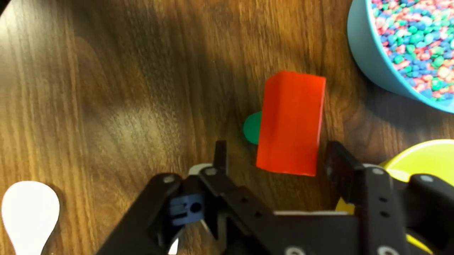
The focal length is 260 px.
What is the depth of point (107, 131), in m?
0.214
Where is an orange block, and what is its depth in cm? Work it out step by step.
Location: (291, 123)
Edges: (282, 173), (294, 72)
Span in pixels = sqrt((294 - 282)**2 + (173 - 72)**2) = 102 px
Real span ~ 6.0 cm
Depth = focal length * real span / span in pixels = 260 * 6.0 / 102 = 15.3 cm
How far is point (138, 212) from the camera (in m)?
0.094
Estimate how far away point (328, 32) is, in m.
0.259
